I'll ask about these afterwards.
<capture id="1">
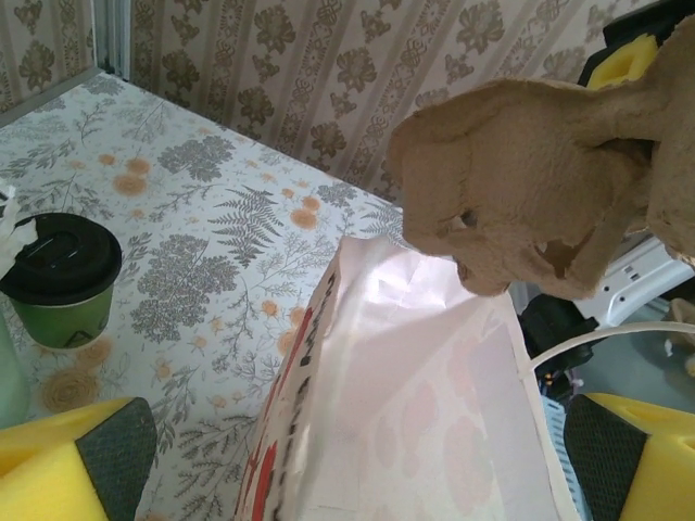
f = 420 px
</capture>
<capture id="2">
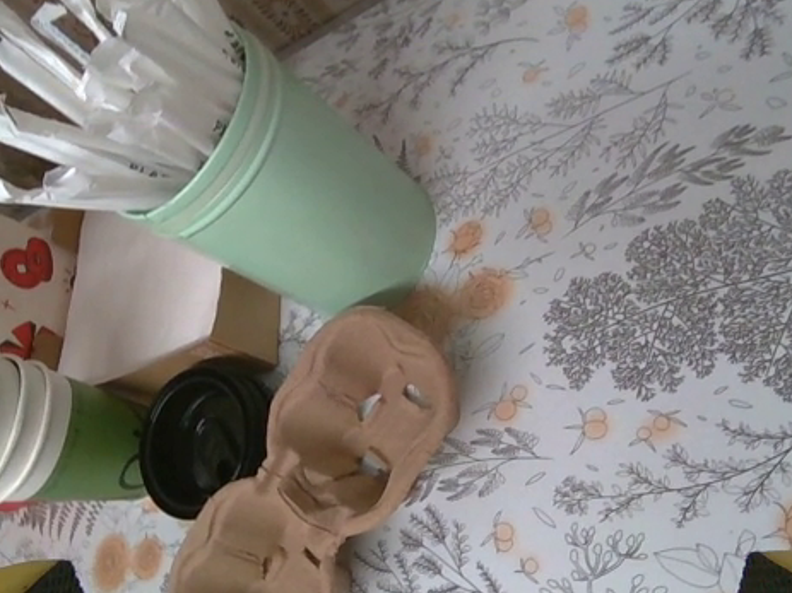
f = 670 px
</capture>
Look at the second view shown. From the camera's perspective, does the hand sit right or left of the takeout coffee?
right
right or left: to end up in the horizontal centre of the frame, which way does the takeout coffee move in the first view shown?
right
